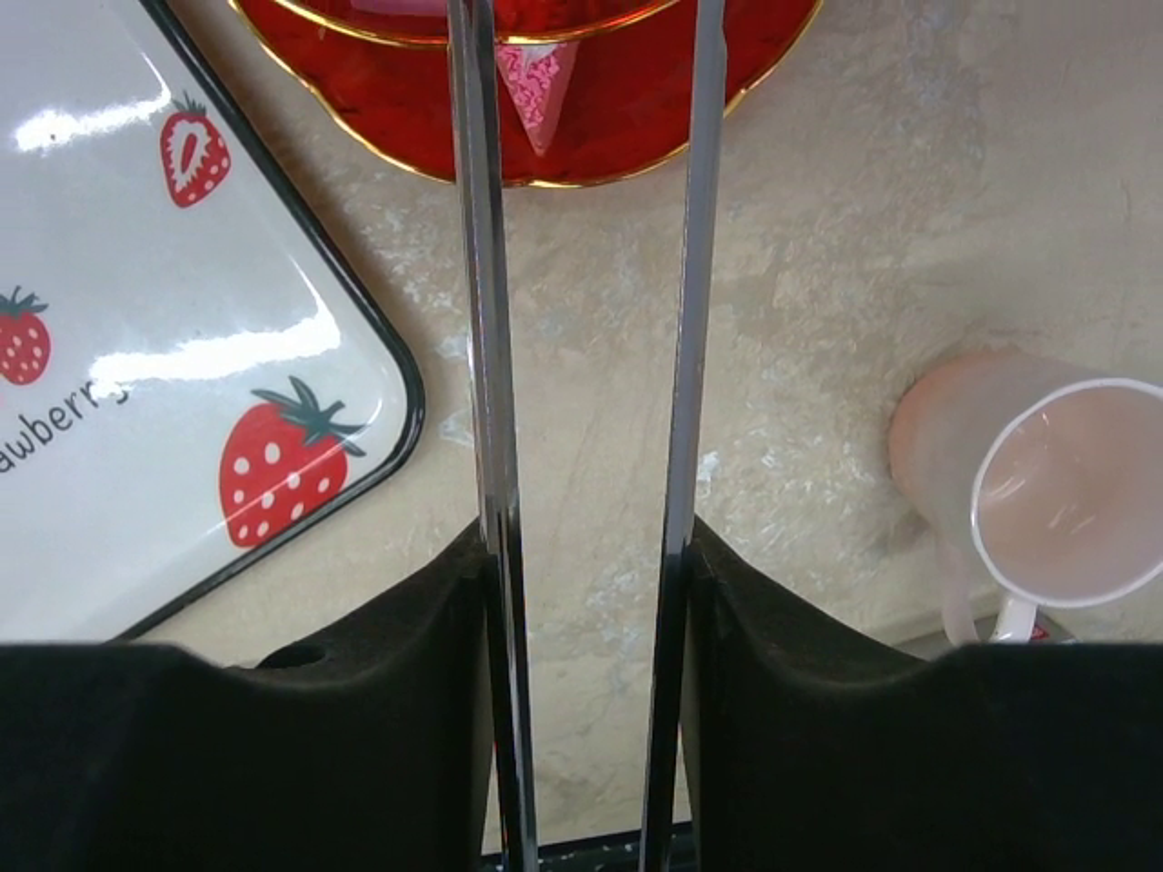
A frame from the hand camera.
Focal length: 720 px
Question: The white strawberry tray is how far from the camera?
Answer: 32.5 cm.

